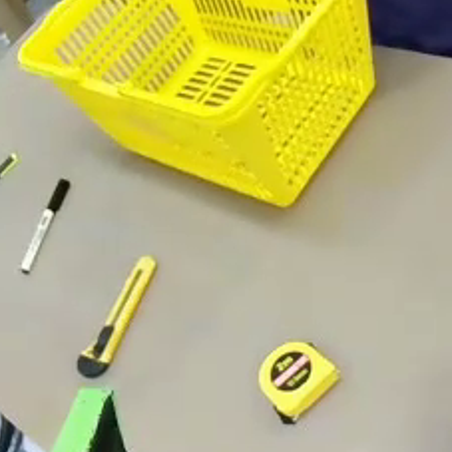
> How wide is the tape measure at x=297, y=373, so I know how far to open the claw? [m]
Close to 0.059 metres.
